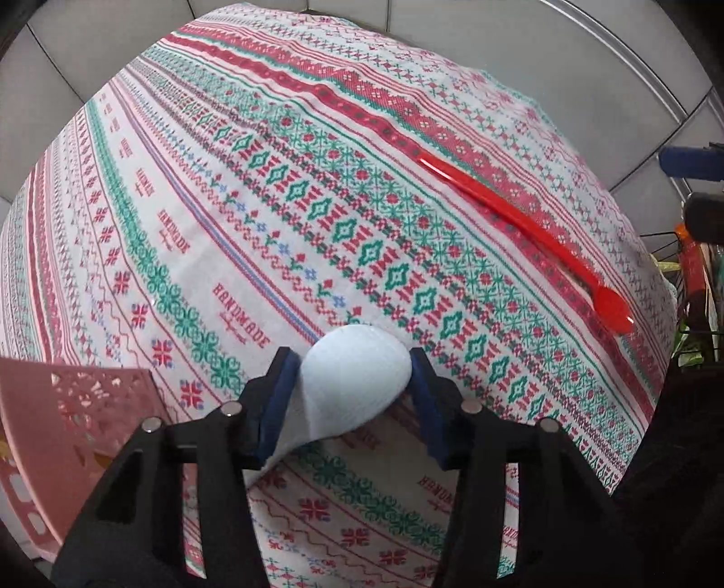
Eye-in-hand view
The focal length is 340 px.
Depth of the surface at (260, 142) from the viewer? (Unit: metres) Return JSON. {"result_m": 0.177}
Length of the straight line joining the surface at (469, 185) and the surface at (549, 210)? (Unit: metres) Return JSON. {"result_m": 0.060}
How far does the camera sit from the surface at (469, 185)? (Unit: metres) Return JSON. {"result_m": 0.163}
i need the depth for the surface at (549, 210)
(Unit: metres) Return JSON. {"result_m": 0.166}
